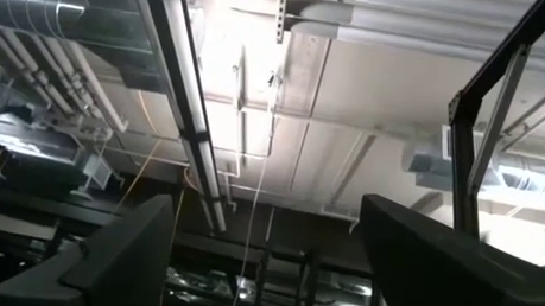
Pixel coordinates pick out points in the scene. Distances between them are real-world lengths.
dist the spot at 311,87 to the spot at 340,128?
0.61 meters.
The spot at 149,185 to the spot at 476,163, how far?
5.51 meters.
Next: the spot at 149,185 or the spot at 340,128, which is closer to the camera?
The spot at 340,128.
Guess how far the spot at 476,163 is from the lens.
0.81 meters.
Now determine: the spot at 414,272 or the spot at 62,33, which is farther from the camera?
The spot at 62,33.
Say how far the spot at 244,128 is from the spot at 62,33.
2.25 meters.
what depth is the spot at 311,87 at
3.27 meters.
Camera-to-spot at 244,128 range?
4.10 meters.
